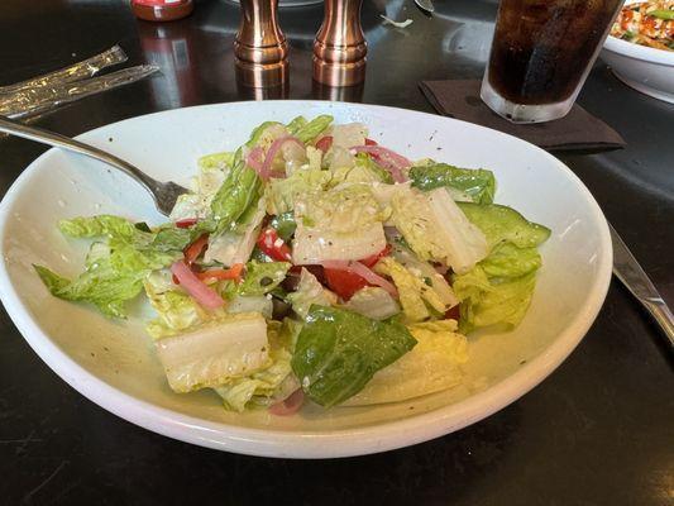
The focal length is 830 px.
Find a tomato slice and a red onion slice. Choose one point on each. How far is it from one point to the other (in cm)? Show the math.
Tomato slice: pixel (223, 273), depth ~ 36.7 cm
Red onion slice: pixel (362, 273), depth ~ 35.8 cm
Offset in the image plane ~ 6.1 cm
Depth offset = 36.7 - 35.8 = 0.9 cm
Straight-line distance = sqrt(offset in the image plane**2 + depth offset**2) = sqrt(6.1**2 + 0.9**2) = 6.2 cm
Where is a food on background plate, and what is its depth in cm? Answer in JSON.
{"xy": [316, 271], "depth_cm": 36.5}
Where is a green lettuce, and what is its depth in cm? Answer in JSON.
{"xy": [115, 261], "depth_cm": 36.6}
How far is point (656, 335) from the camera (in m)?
0.394
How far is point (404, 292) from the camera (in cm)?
35.1
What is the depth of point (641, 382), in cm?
37.2
